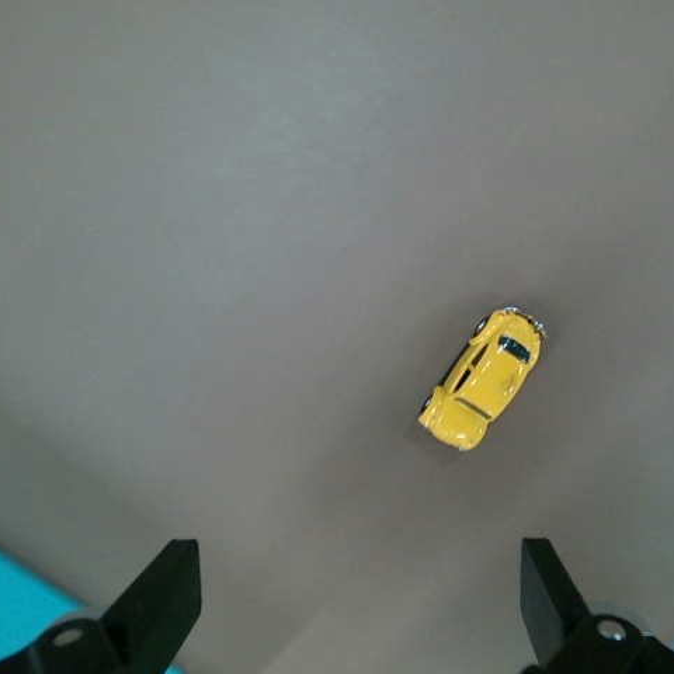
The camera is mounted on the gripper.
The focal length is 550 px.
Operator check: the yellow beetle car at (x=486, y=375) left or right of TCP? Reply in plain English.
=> Compared with the jaws, the yellow beetle car at (x=486, y=375) is off to the right.
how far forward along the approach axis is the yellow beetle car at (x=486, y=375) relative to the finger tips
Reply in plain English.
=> The axial distance from the jaws to the yellow beetle car at (x=486, y=375) is 20.4 centimeters.
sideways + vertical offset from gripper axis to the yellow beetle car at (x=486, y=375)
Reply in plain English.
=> In the gripper's own frame, pointing the fingers straight at the yellow beetle car at (x=486, y=375) calls for a shift of 7.1 centimeters to the right and 2.3 centimeters up.
